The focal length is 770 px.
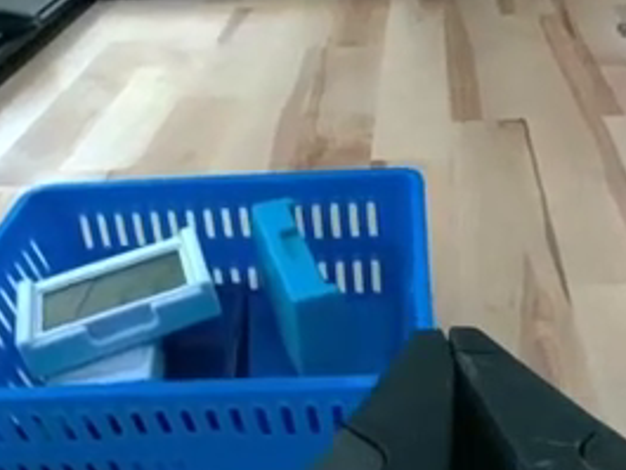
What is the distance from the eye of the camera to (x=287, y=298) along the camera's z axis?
9.41 inches

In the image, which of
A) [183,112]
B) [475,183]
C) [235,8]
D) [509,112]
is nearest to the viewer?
[475,183]

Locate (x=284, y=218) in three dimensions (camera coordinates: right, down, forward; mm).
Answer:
(-10, -6, 276)

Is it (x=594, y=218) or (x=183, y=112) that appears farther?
(x=183, y=112)

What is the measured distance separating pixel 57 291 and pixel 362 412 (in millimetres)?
203

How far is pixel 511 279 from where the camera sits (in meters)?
0.315

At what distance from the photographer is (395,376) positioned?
3.43 inches

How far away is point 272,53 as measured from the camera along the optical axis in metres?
0.561

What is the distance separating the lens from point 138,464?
0.232 meters

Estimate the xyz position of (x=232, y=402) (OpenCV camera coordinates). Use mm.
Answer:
(-21, 44, 205)

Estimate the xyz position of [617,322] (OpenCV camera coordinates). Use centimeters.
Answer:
(11.8, 3.4, 28.7)

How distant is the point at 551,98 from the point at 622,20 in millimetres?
144

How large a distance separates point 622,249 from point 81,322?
0.726ft

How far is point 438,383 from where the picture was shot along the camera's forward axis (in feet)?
0.276

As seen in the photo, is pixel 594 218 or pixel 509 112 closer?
pixel 594 218

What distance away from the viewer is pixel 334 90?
1.620 ft

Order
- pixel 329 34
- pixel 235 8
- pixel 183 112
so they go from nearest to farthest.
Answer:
pixel 183 112, pixel 329 34, pixel 235 8

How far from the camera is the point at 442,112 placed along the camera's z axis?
1.481 ft

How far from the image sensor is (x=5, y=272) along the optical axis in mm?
275

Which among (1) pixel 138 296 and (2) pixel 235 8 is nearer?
(1) pixel 138 296

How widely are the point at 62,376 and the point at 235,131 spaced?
0.239 metres

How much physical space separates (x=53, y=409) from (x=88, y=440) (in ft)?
0.056

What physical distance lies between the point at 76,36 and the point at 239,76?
0.596 feet
